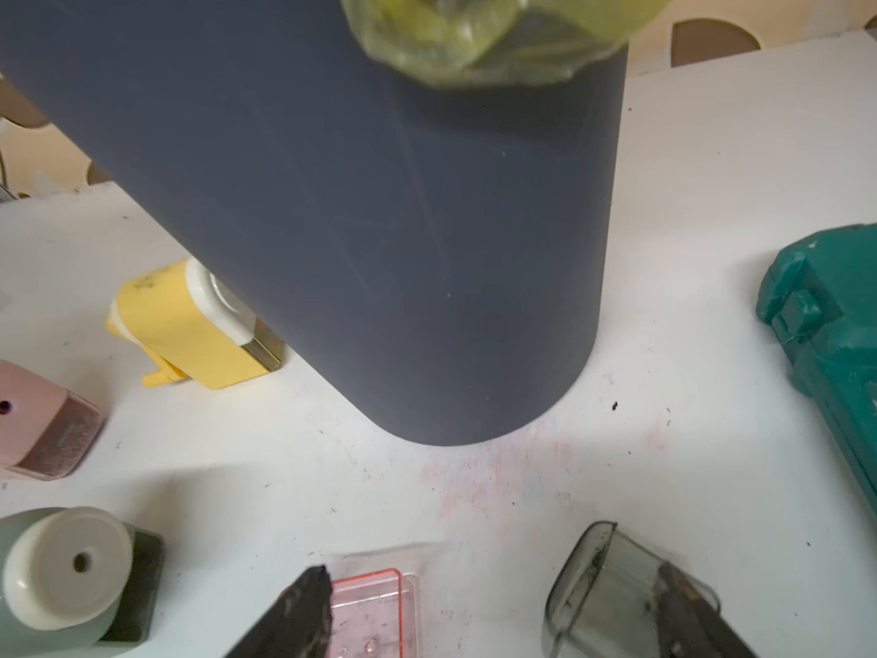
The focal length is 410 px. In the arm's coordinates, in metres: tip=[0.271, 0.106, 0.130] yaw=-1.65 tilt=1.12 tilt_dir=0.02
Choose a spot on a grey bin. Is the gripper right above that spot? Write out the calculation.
Grey bin: pixel (371, 223)
Spot straight below the gripper: (546, 647)
Error right in the image ≈ -0.027 m
Error up in the image ≈ 0.082 m
Image right, in the arm's axes = (cos(yaw), sin(yaw)) = (cos(-1.65), sin(-1.65)) = (-0.079, -0.997)
Image up, in the arm's axes = (-sin(yaw), cos(yaw)) = (0.997, -0.079)
Move = error right × image right + error up × image up = -0.027 × (-0.079, -0.997) + 0.082 × (0.997, -0.079) = (0.084, 0.020) m
Target = tip + move = (0.271, 0.106) + (0.084, 0.020) = (0.355, 0.126) m
Length of the move = √(0.084² + 0.020²) = 0.086 m
Lined up (within 0.02 m)? 0.086 ≥ 0.02, so no
